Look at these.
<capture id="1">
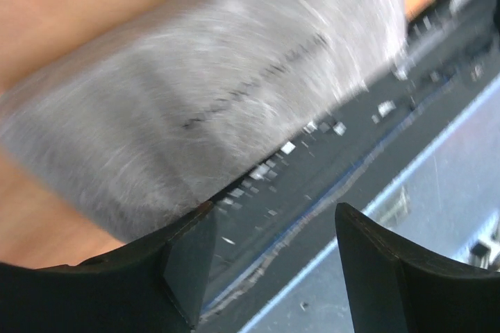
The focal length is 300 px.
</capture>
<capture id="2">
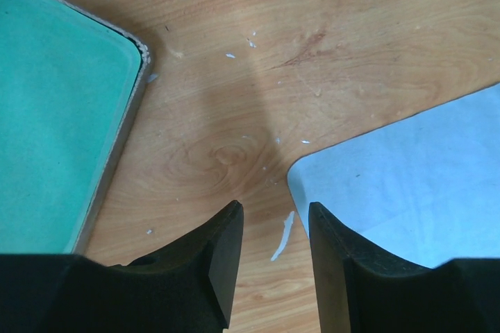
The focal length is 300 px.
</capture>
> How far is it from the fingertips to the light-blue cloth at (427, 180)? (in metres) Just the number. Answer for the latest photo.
0.090
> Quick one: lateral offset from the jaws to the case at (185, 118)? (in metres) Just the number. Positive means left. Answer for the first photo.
0.032
